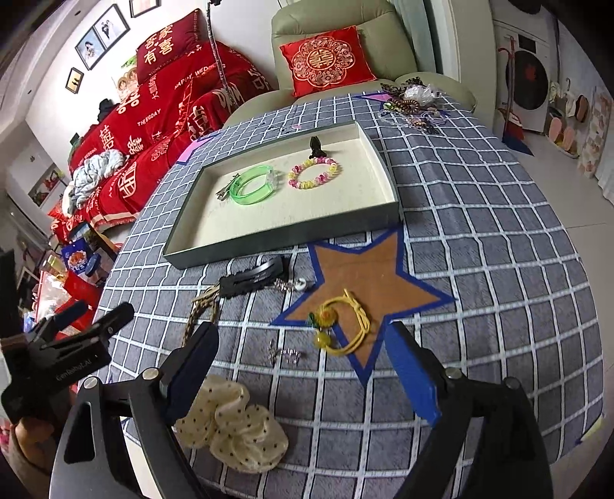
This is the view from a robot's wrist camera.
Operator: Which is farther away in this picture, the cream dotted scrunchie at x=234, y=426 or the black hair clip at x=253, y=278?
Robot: the black hair clip
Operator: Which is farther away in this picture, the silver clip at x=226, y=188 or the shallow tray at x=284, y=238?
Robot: the silver clip
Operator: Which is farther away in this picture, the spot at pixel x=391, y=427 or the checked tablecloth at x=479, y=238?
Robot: the checked tablecloth at x=479, y=238
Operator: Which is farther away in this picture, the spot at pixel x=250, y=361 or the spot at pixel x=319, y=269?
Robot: the spot at pixel x=319, y=269
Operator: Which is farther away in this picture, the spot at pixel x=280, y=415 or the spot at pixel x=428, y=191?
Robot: the spot at pixel x=428, y=191
